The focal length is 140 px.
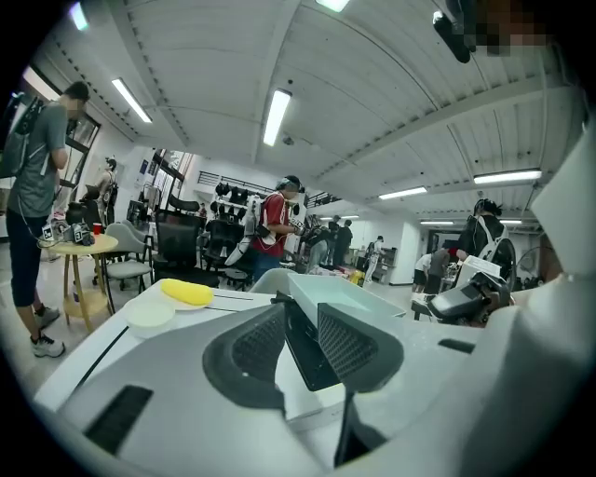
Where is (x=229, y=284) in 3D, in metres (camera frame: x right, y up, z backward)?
(-1.140, -0.786, -2.117)

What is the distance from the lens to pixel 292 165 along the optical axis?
3459mm

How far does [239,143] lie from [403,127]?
3.098 metres

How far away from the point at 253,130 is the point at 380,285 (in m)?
5.191

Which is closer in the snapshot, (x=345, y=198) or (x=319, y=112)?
(x=319, y=112)

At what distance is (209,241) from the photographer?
74.71 inches

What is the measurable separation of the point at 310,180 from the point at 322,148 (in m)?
1.548

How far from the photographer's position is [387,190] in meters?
3.452

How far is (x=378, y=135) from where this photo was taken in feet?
5.769

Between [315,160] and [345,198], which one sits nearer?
[315,160]

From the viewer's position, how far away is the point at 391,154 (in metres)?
2.052

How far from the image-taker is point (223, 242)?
1816 mm

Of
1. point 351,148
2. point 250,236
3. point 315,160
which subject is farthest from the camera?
point 315,160

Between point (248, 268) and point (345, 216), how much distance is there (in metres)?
4.493

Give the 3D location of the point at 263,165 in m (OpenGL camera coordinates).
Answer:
(-0.947, 1.897, -3.434)

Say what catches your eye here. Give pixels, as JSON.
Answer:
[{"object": "pan", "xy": [345, 297]}]

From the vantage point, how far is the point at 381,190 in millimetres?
3569

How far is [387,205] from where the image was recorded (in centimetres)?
420.1
